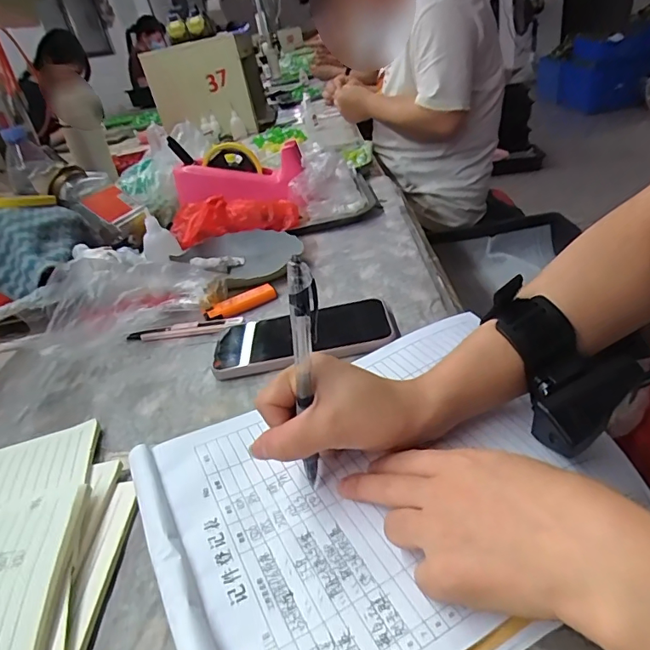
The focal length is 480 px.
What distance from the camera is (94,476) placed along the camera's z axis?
0.338 metres

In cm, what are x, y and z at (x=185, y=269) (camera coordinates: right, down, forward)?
(-14.8, -5.9, 50.9)

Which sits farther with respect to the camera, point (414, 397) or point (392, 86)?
point (392, 86)

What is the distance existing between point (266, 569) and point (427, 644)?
8.9 centimetres

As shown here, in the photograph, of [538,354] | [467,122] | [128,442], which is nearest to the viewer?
[538,354]

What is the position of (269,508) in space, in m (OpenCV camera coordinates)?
(-0.034, 0.111, 0.291)

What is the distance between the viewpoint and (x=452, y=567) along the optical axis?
199mm

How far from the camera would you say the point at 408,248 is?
577mm

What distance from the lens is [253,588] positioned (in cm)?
24.8

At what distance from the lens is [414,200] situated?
1.244 meters

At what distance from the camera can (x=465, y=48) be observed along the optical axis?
1.013m

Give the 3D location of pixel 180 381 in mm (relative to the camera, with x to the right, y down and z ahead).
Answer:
(-130, 51, 435)

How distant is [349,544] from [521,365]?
144mm

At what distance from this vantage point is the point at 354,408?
0.880ft

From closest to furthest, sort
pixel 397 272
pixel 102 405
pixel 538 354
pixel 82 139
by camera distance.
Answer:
1. pixel 538 354
2. pixel 102 405
3. pixel 397 272
4. pixel 82 139

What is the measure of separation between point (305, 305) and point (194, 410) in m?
0.184

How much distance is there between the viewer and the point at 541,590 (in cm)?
17.7

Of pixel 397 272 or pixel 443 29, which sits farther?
pixel 443 29

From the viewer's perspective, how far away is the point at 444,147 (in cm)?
116.0

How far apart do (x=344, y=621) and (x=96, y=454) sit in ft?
0.767

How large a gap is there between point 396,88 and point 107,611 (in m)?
1.201

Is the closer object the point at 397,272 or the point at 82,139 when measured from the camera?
the point at 397,272

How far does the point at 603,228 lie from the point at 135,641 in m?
0.362
